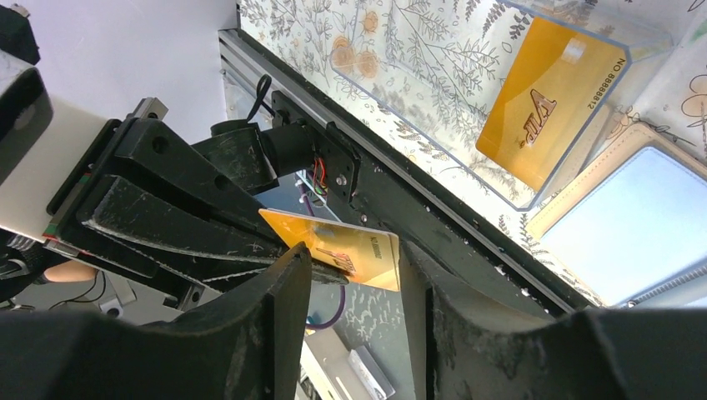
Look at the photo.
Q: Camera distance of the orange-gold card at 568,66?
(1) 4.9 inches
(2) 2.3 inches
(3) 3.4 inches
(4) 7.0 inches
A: (4)
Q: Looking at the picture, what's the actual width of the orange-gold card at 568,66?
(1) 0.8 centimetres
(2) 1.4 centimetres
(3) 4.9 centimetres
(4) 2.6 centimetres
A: (3)
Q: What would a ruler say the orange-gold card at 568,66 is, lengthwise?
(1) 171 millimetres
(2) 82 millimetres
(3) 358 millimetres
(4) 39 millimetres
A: (2)
